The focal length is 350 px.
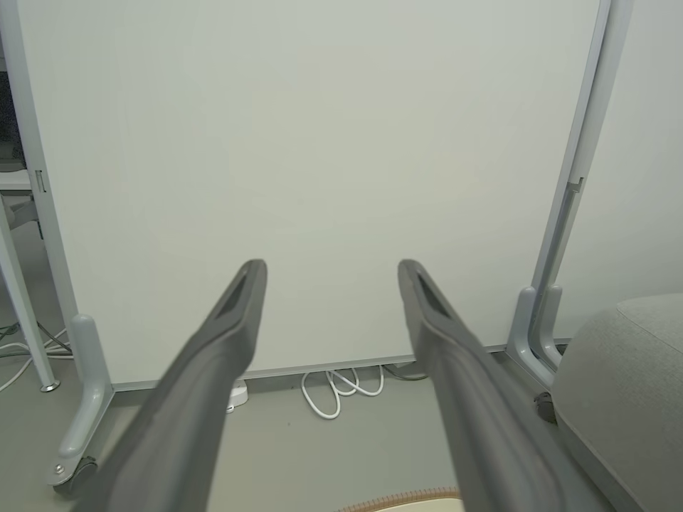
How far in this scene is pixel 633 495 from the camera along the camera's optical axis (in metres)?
0.48

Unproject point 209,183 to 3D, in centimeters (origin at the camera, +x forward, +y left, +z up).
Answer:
(60.0, 22.9, 12.7)

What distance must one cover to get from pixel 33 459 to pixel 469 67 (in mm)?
1085

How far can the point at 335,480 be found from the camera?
63.2cm

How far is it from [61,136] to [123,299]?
0.30 m

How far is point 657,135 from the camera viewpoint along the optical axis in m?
0.74

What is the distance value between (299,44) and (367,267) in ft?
1.39

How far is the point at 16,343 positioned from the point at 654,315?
1.43m

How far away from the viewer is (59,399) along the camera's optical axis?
772 millimetres

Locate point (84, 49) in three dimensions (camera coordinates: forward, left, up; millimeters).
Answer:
(492, 383, 308)

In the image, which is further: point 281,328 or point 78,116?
point 281,328

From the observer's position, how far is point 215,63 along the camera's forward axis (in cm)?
53.4

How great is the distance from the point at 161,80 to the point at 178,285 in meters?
0.36

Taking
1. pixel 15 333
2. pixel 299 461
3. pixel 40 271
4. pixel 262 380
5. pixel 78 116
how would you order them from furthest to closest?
pixel 40 271, pixel 15 333, pixel 262 380, pixel 299 461, pixel 78 116

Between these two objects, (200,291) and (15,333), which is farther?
(15,333)

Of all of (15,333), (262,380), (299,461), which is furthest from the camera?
(15,333)

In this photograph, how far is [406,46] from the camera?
0.58m

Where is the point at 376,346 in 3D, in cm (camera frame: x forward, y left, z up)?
(80.8, -8.1, -20.8)

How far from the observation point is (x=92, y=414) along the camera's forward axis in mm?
648

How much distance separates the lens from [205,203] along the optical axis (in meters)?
0.61

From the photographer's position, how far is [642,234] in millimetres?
841

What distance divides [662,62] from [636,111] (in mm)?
106
